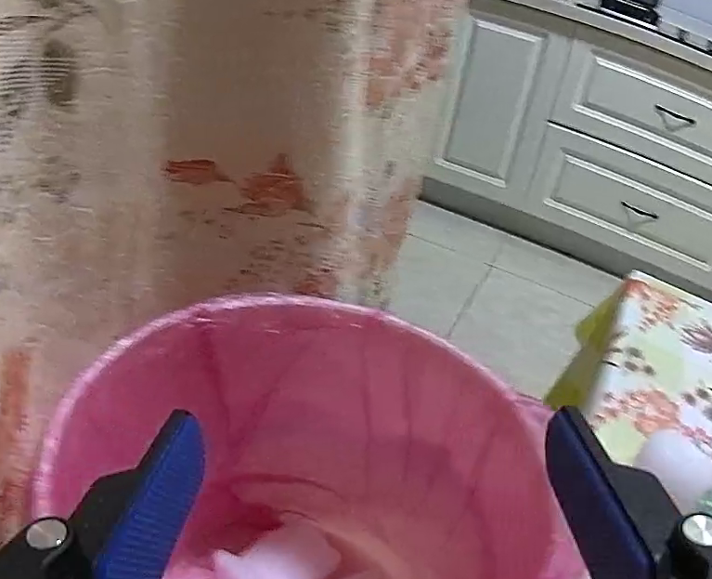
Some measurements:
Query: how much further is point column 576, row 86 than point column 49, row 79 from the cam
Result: 135.3 centimetres
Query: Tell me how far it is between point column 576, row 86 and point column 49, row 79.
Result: 164.9 centimetres
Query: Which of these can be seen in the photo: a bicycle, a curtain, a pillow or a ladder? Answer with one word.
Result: Curtain
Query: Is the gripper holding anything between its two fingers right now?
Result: No, it looks empty
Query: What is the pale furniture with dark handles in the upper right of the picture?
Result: Kitchen cabinets
